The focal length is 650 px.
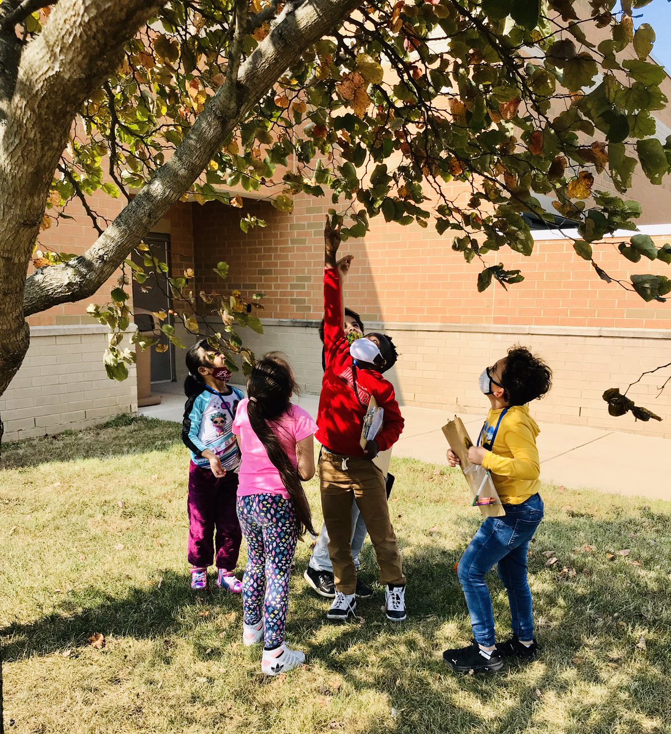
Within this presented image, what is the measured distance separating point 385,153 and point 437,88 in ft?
1.47

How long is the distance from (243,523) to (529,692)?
65.6 inches

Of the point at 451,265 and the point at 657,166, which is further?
the point at 451,265

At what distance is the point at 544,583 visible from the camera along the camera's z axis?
14.5ft

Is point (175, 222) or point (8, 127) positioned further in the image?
point (175, 222)

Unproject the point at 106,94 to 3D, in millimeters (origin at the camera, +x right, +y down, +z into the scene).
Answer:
(-1462, -1737, 4141)

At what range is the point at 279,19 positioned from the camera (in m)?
2.13

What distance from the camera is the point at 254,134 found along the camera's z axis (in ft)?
11.7

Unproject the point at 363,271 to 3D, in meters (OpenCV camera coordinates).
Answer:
(0.47, -1.63, 11.06)

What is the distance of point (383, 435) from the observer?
377cm

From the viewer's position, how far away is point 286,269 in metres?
12.0

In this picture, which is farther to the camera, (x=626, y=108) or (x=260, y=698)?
(x=260, y=698)

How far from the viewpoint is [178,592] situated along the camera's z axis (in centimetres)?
423

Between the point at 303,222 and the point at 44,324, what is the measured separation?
16.4ft

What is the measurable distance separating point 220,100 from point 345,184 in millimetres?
1751

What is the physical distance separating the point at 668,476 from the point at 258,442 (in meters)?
5.48

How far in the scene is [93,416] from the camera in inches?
361

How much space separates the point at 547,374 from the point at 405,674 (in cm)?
171

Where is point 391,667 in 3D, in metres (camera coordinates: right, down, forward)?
(0.29, 1.59, 3.44)

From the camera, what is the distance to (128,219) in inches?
81.1

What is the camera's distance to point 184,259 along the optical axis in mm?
12969

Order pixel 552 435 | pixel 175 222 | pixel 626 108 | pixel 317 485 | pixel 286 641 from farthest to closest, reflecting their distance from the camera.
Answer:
pixel 175 222, pixel 552 435, pixel 317 485, pixel 286 641, pixel 626 108

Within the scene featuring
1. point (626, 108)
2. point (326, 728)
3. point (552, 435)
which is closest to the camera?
point (626, 108)
